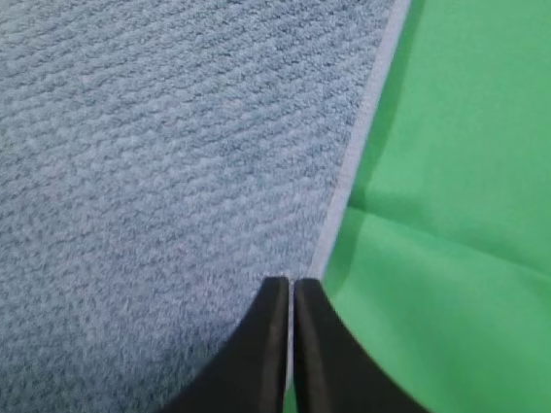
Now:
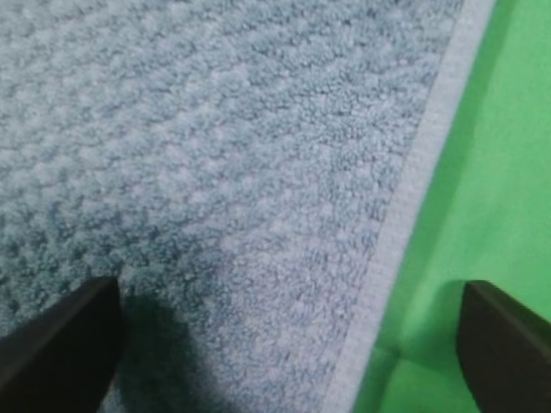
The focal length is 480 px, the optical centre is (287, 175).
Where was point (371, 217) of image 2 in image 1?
[346, 122]
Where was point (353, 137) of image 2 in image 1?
[335, 77]
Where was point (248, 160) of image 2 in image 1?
[275, 93]
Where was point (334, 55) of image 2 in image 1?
[324, 33]
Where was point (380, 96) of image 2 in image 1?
[350, 54]
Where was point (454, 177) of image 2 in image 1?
[393, 99]
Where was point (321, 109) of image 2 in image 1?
[317, 62]
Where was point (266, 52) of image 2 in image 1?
[285, 32]
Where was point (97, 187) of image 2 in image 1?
[186, 111]
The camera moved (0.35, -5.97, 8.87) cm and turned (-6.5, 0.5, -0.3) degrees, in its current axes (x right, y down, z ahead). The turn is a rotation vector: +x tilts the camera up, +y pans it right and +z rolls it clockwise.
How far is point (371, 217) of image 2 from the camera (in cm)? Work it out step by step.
Same point in image 1: (346, 122)
Lens distortion: small
Without the rotation = (346, 122) rotated by (6.5, -0.5, 0.3) degrees = (343, 66)
Parallax in y = 66 - 217 = -151 px
Pixels from centre = 66 - 175 = -109 px
Depth = (focal length * move down - pixels from centre * move ahead) / parallax = (480 * (-5.97) - (-109) * 8.87) / (-151) = (-2865.6 - (-966.83)) / (-151) = -1898.77 / (-151) = 12.6 cm
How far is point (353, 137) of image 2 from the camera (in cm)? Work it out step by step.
Same point in image 1: (335, 77)
Lens distortion: small
Without the rotation = (335, 77) rotated by (6.5, -0.5, 0.3) degrees = (333, 19)
Parallax in y = 19 - 137 = -118 px
Pixels from centre = 19 - 175 = -156 px
Depth = (focal length * move down - pixels from centre * move ahead) / parallax = (480 * (-5.97) - (-156) * 8.87) / (-118) = (-2865.6 - (-1383.72)) / (-118) = -1481.88 / (-118) = 12.6 cm
